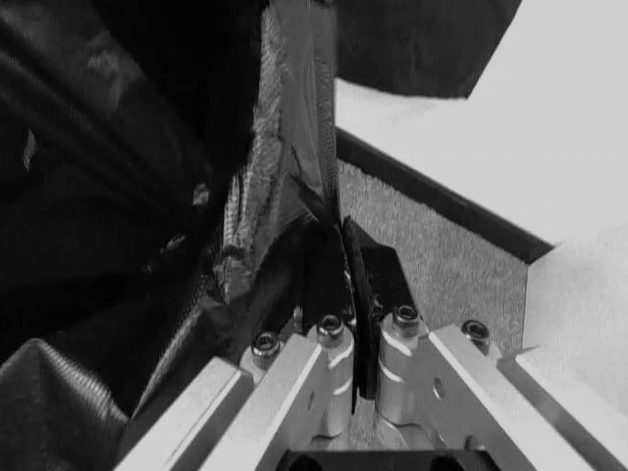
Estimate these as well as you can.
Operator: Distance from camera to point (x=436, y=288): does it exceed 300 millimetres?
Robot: Yes
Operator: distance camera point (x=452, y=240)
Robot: 580 millimetres
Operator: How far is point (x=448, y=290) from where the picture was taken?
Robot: 554 millimetres
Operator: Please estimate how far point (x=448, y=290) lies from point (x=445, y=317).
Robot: 38 millimetres
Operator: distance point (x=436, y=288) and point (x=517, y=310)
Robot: 146 millimetres
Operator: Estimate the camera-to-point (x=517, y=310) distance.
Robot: 552 millimetres
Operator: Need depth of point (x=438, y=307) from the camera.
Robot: 543 millimetres
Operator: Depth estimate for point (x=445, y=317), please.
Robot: 536 millimetres
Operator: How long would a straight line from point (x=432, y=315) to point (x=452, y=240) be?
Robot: 117 millimetres
